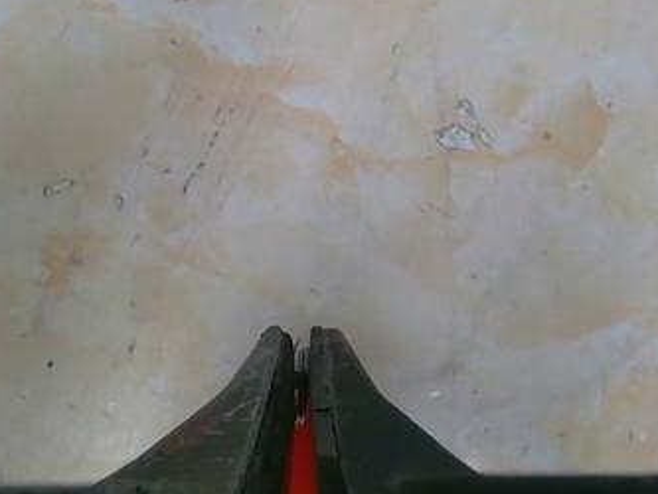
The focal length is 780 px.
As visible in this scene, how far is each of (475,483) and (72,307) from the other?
5.38 inches

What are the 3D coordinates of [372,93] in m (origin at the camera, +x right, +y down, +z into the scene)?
(0.010, -0.034, 0.169)

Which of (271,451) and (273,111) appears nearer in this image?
(271,451)

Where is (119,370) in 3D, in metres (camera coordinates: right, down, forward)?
(-0.042, 0.025, 0.157)

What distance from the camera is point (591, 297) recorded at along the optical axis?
16.6 centimetres

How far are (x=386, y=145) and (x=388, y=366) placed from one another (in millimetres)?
47

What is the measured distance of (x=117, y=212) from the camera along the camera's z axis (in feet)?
0.530

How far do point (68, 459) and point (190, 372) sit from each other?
0.029 meters

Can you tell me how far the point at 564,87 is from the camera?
173 mm

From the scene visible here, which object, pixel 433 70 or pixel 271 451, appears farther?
pixel 433 70

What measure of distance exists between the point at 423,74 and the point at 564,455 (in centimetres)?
8.7

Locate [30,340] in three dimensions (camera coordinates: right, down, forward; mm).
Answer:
(-61, 19, 157)

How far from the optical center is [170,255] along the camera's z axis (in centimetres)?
16.1

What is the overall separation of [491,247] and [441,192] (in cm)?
1.6

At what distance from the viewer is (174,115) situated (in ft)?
0.542

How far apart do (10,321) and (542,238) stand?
113mm

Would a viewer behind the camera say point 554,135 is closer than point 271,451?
No

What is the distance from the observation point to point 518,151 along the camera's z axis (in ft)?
0.557

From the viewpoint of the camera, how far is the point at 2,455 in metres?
0.153

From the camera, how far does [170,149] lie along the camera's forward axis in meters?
0.164

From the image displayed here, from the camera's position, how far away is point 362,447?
0.288 feet
